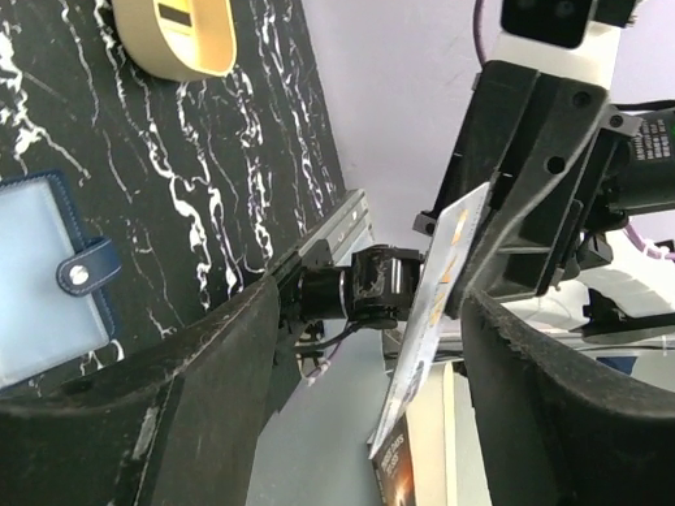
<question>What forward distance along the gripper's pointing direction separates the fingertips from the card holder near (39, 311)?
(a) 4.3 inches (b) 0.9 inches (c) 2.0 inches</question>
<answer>c</answer>
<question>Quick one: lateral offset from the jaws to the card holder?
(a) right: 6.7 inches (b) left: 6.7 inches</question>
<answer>b</answer>
